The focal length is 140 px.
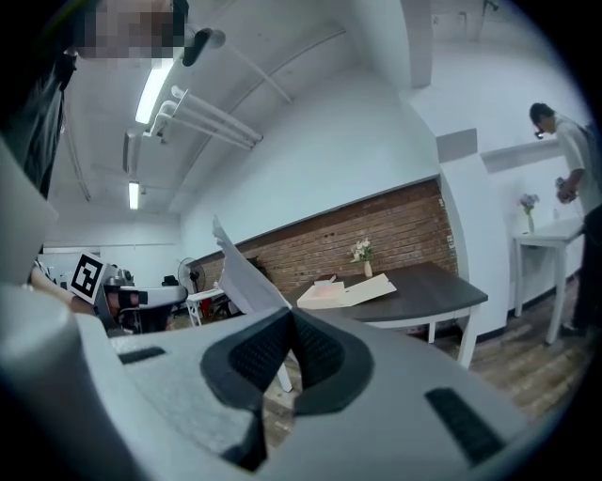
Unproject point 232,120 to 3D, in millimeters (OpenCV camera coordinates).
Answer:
(-754, -1482, 1375)

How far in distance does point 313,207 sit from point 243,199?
1.137 meters

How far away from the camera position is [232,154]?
7.051 feet

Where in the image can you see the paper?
(243, 278)

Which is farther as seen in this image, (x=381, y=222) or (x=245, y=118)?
(x=245, y=118)

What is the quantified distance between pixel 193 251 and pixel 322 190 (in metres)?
3.448

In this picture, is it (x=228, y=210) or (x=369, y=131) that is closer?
(x=369, y=131)

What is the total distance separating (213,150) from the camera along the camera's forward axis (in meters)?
2.085

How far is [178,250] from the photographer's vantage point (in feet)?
11.937

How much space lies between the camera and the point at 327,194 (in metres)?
1.287

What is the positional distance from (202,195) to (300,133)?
8.323 ft

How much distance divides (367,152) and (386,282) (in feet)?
3.565

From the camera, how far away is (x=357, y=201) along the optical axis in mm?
1172

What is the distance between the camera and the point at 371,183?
106.9 cm

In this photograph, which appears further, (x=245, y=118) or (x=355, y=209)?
(x=245, y=118)

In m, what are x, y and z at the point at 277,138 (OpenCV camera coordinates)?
(-0.215, -1.322, 1.616)

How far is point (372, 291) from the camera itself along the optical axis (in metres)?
0.691

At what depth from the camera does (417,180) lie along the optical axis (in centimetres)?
87.4
